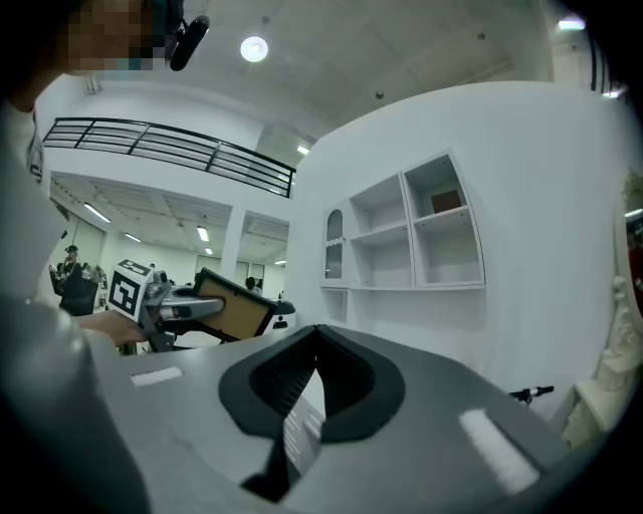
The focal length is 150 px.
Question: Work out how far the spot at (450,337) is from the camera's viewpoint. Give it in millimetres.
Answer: 634 mm

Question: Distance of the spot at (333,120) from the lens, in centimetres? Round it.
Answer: 312 cm

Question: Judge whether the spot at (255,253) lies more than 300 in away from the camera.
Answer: no

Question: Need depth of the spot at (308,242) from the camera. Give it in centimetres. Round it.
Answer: 202 cm

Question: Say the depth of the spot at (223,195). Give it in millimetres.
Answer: 2079 mm

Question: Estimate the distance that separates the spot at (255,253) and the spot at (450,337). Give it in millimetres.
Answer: 5494 mm

